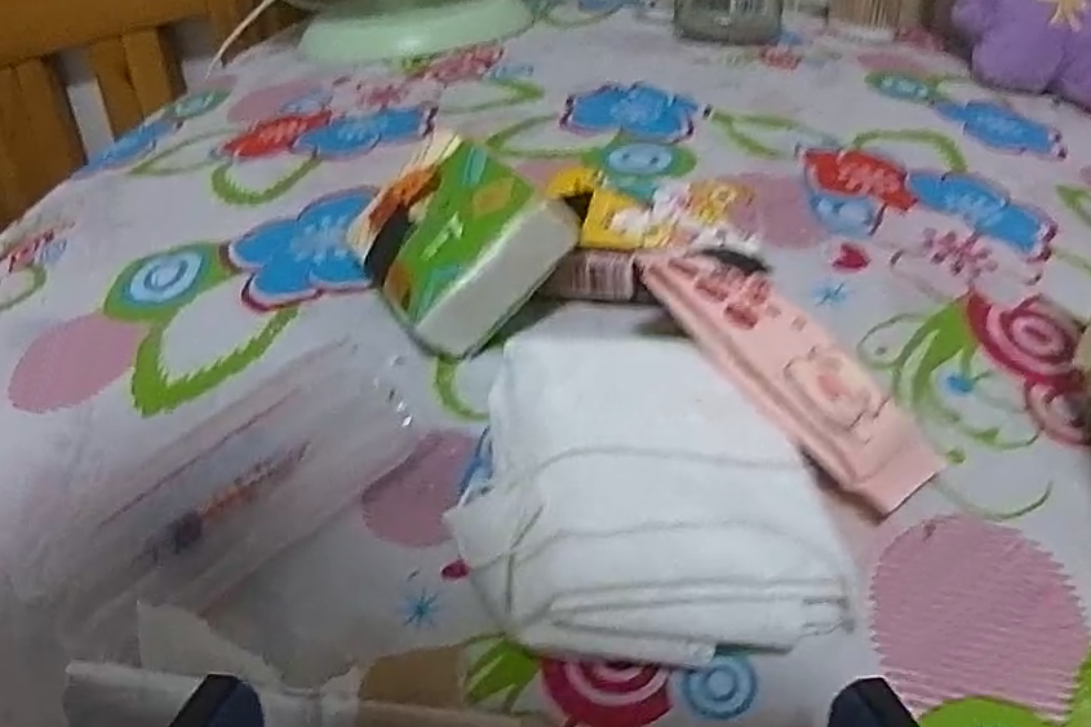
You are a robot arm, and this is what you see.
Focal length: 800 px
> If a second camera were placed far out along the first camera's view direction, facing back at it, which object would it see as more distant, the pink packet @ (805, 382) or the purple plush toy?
The pink packet.
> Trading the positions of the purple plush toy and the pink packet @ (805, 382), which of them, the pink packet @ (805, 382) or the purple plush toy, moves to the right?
The pink packet.
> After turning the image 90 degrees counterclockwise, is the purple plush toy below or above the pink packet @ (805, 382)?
Above.
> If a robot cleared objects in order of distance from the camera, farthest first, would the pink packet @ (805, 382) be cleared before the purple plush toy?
No.
